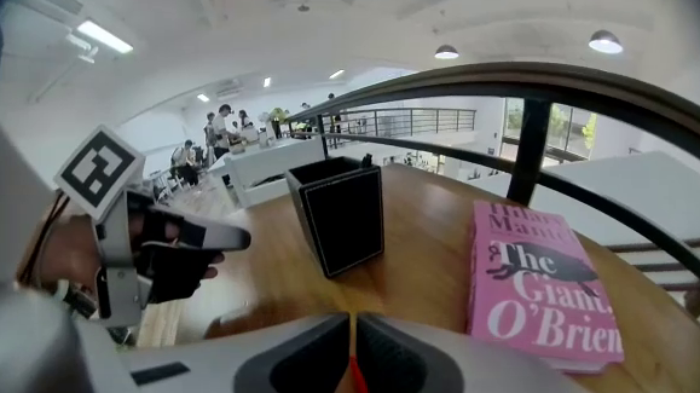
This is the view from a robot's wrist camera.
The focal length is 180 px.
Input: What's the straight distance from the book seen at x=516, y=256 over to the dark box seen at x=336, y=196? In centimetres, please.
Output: 20.5 cm
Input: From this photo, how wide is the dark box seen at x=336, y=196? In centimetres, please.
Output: 8.8 cm
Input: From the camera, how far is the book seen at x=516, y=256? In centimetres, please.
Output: 15.7 cm
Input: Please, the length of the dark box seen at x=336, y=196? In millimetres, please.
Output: 141 mm
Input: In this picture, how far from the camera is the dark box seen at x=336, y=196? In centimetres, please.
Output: 17.1 cm
